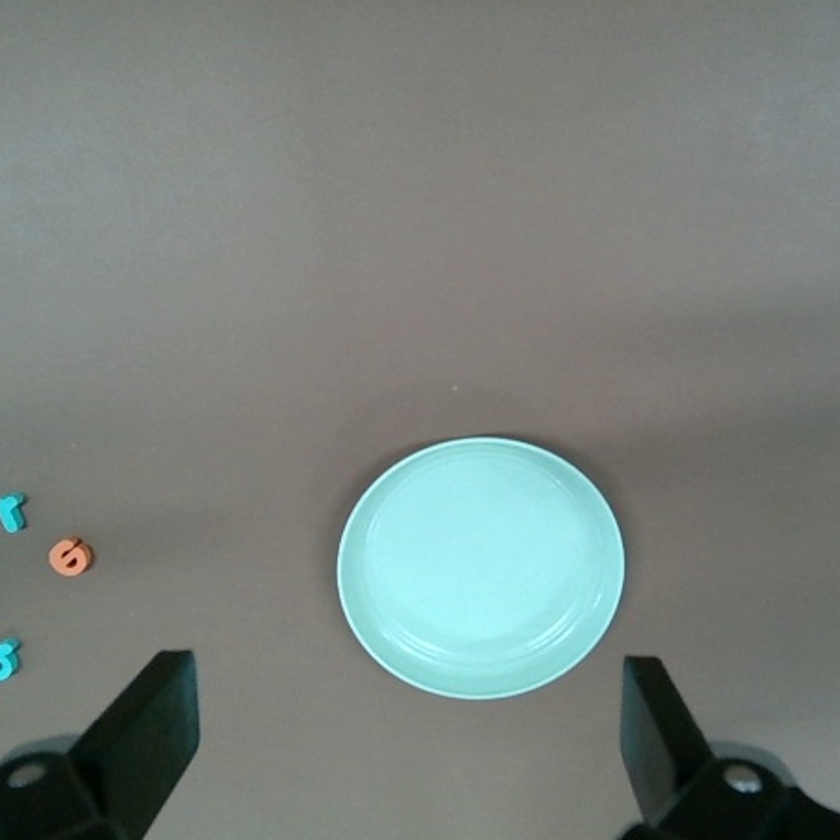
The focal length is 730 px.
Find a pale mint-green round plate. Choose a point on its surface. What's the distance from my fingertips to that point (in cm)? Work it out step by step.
Where the fingertips would meet: pixel (416, 672), depth ≈ 16.4 cm
Pale mint-green round plate: pixel (482, 563), depth ≈ 52.0 cm
Ahead = object depth − fingertip depth = 52.0 − 16.4 = 35.6 cm
Right of the fingertips ≈ 2.4 cm
Down from the fingertips ≈ 5.1 cm
Distance = √(ahead² + right² + down²) = √(35.6² + 2.4² + 5.1²) = 36.0 cm
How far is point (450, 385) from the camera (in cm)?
49.1
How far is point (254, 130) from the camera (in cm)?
44.8
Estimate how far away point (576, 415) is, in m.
0.498
